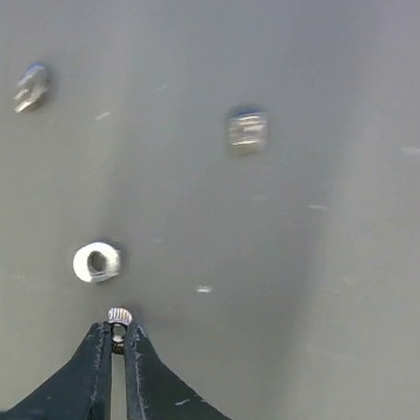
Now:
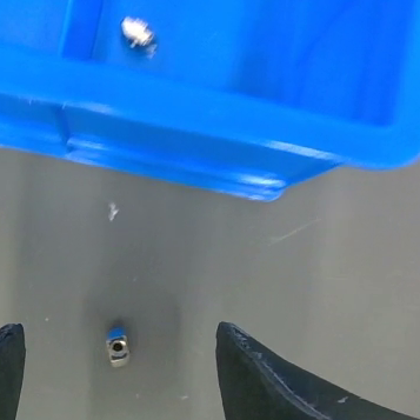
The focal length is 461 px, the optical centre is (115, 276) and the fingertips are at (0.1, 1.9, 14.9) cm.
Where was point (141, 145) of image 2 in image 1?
out of view
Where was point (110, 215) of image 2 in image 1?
out of view
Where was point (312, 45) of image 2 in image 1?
out of view
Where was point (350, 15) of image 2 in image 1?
out of view
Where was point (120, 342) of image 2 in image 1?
[254, 128]
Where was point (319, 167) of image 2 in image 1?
out of view
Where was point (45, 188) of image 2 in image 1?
out of view
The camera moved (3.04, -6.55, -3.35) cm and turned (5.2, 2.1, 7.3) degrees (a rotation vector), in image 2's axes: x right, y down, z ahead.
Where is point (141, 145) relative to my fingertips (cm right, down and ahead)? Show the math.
Same point in image 1: out of view, so can't triangulate
Depth by eye ~ 15.1 cm
Right of the camera = (x - centre x) * depth / focal length = (141 - 115) * 15.1 / 461 = 0.9 cm
Down from the camera = (y - centre y) * depth / focal length = (145 - 276) * 15.1 / 461 = -4.3 cm
Offset = (right, down, depth) - fingertips = (0.9, -4.3, 15.1) - (0.1, 1.9, 14.9) = (0.8, -6.2, 0.2) cm
Between the fingers? no
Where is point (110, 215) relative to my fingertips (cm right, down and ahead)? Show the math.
Same point in image 1: out of view, so can't triangulate
Depth by eye ~ 18.4 cm
Right of the camera = (x - centre x) * depth / focal length = (110 - 115) * 18.4 / 461 = -0.2 cm
Down from the camera = (y - centre y) * depth / focal length = (215 - 276) * 18.4 / 461 = -2.4 cm
Offset = (right, down, depth) - fingertips = (-0.2, -2.4, 18.4) - (0.1, 1.9, 14.9) = (-0.3, -4.3, 3.5) cm
Between the fingers? no
